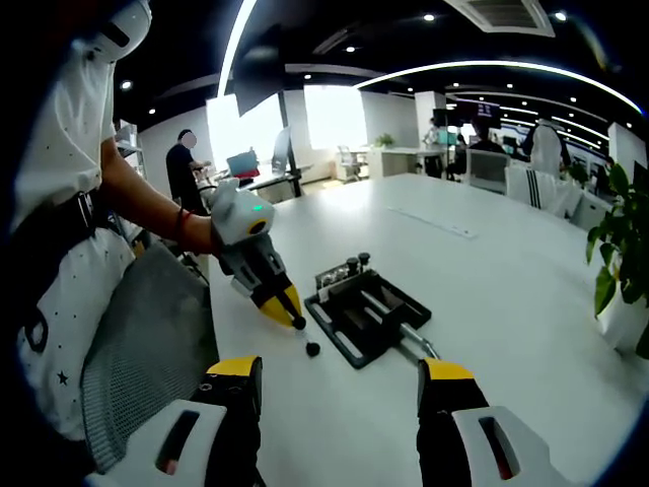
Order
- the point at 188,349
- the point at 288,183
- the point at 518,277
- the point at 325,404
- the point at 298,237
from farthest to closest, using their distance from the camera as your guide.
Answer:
the point at 288,183 > the point at 298,237 > the point at 518,277 > the point at 188,349 > the point at 325,404

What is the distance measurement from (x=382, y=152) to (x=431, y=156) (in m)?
0.956

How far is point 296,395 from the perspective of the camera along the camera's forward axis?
0.210 m

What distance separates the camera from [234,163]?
80.44 inches

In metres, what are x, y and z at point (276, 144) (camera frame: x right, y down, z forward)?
(-0.325, -0.642, 1.078)

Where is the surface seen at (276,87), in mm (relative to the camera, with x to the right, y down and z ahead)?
(-248, -738, 700)

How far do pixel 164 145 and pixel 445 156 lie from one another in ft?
17.809

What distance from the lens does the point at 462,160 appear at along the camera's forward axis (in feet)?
10.032

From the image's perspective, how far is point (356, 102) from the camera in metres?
4.141

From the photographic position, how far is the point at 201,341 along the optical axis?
11.62 inches

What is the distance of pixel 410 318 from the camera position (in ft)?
0.898

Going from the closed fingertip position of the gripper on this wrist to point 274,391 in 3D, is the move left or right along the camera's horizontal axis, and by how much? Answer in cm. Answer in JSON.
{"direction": "left", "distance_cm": 7.4}

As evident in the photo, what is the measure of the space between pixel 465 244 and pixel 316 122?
4.663 m

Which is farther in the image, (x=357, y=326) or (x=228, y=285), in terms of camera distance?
(x=228, y=285)

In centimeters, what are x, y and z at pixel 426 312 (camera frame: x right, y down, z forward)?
(13.4, 8.0, 28.4)

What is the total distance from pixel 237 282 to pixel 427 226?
48.9cm

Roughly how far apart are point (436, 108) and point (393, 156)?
2.327 metres

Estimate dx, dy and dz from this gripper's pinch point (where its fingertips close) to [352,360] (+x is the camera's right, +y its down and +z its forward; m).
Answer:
(0.019, 0.063, 0.114)

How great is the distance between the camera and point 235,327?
12.29 inches

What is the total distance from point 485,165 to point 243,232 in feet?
6.892

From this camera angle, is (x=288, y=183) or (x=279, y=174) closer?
(x=279, y=174)

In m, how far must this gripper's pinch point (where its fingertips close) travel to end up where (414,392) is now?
0.140

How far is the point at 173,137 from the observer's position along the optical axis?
2876 millimetres

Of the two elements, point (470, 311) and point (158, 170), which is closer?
point (470, 311)

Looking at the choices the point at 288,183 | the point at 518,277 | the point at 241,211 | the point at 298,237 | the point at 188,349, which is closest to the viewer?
the point at 241,211

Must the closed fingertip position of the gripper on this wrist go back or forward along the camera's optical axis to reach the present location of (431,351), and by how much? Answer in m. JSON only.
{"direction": "forward", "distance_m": 0.078}

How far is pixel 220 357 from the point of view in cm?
25.9
